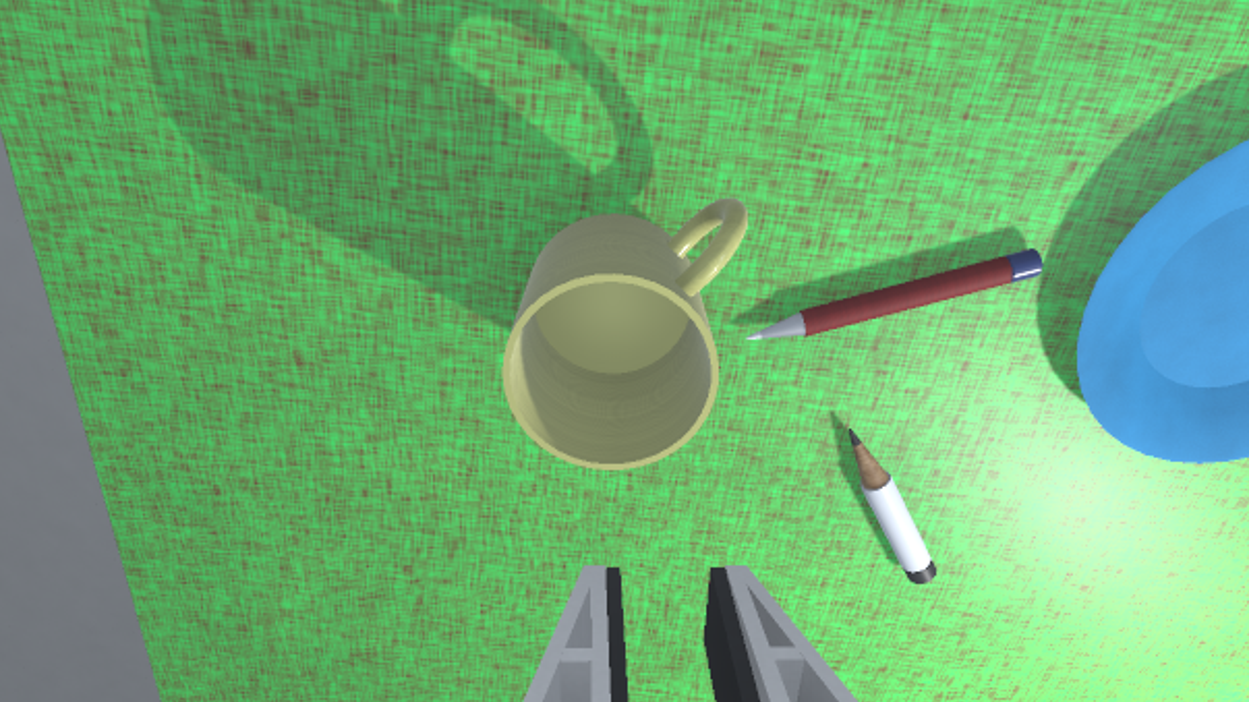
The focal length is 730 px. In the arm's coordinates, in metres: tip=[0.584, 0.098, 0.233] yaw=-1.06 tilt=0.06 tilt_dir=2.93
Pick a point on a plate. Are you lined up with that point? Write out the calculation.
Plate: pixel (1185, 319)
Spot straight below the gripper: (632, 183)
Error right in the picture ~ 0.281 m
Error up in the picture ~ -0.063 m
Picture right, in the arm's axes = (cos(yaw), sin(yaw)) = (cos(-1.06), sin(-1.06)) = (0.489, -0.872)
Picture up, in the arm's axes = (-sin(yaw), cos(yaw)) = (0.872, 0.489)
Move = error right * picture right + error up * picture up = 0.281 * (0.489, -0.872) + (-0.063) * (0.872, 0.489) = (0.082, -0.276) m
Goal = tip + move = (0.584, 0.098) + (0.082, -0.276) = (0.666, -0.178) m
Distance to move = sqrt(0.082**2 + (-0.276)**2) = 0.288 m
Lined up (within 0.02 m)? 0.288 >= 0.02, so no
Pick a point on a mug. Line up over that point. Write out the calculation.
Mug: pixel (618, 340)
Spot straight below the gripper: (632, 183)
Error right in the picture ~ -0.005 m
Error up in the picture ~ -0.079 m
Picture right, in the arm's axes = (cos(yaw), sin(yaw)) = (cos(-1.06), sin(-1.06)) = (0.489, -0.872)
Picture up, in the arm's axes = (-sin(yaw), cos(yaw)) = (0.872, 0.489)
Move = error right * picture right + error up * picture up = -0.005 * (0.489, -0.872) + (-0.079) * (0.872, 0.489) = (-0.071, -0.034) m
Goal = tip + move = (0.584, 0.098) + (-0.071, -0.034) = (0.513, 0.064) m
Distance to move = sqrt((-0.071)**2 + (-0.034)**2) = 0.079 m
Lined up before the move (within 0.02 m)? 0.079 >= 0.02, so no
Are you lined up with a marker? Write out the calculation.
Marker: pixel (908, 295)
Spot straight below the gripper: (632, 183)
Error right in the picture ~ 0.136 m
Error up in the picture ~ -0.048 m
Picture right, in the arm's axes = (cos(yaw), sin(yaw)) = (cos(-1.06), sin(-1.06)) = (0.489, -0.872)
Picture up, in the arm's axes = (-sin(yaw), cos(yaw)) = (0.872, 0.489)
Move = error right * picture right + error up * picture up = 0.136 * (0.489, -0.872) + (-0.048) * (0.872, 0.489) = (0.025, -0.142) m
Goal = tip + move = (0.584, 0.098) + (0.025, -0.142) = (0.609, -0.044) m
Distance to move = sqrt(0.025**2 + (-0.142)**2) = 0.144 m
Lined up (within 0.02 m)? 0.144 >= 0.02, so no
